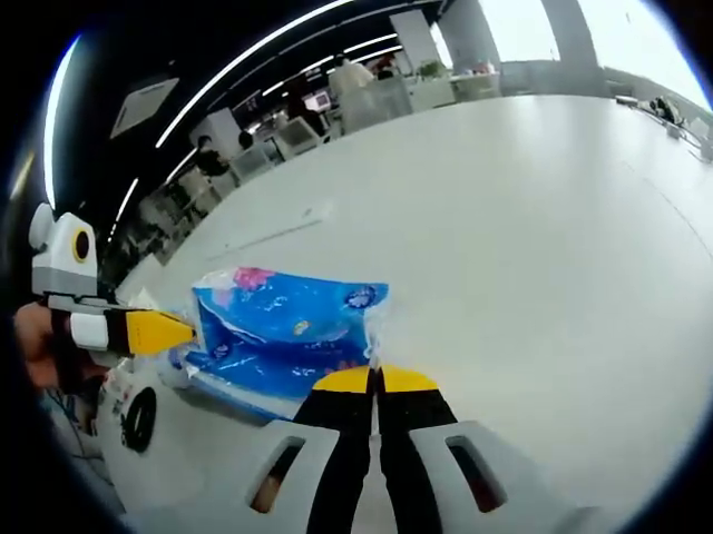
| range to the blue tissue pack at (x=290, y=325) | 5 inches. |
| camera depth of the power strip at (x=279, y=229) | 13 inches. |
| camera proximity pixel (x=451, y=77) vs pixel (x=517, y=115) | Pixel (x=517, y=115). |
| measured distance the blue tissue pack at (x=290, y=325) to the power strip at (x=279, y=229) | 10 inches. |
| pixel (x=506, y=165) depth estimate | 9 inches. |
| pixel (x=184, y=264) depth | 19 inches. |
